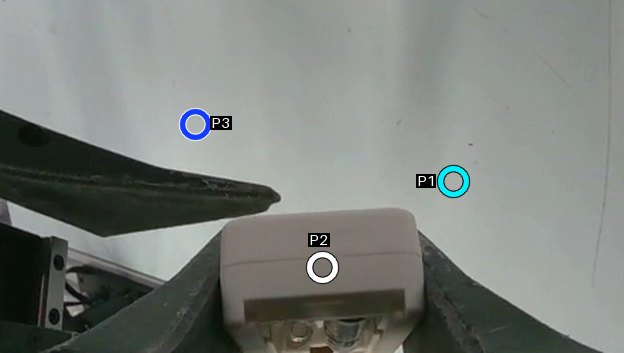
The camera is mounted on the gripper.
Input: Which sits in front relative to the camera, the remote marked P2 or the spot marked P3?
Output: The remote marked P2
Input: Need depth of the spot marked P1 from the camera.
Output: ~14.8 in
